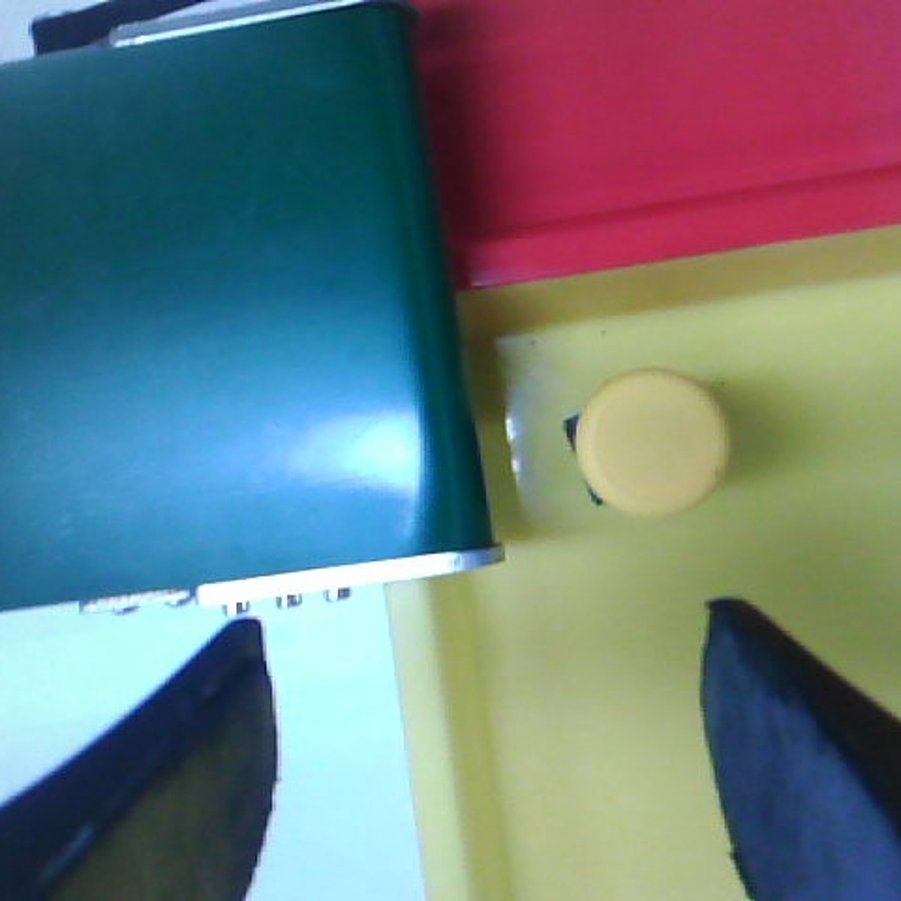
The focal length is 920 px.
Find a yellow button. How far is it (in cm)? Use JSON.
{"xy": [650, 440], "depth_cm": 22.9}
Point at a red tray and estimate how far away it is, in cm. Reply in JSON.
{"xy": [609, 132], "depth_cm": 30.7}
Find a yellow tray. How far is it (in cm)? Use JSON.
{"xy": [896, 370], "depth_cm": 29.8}
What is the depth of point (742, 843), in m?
0.103
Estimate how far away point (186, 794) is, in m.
0.083
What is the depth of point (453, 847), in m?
0.304
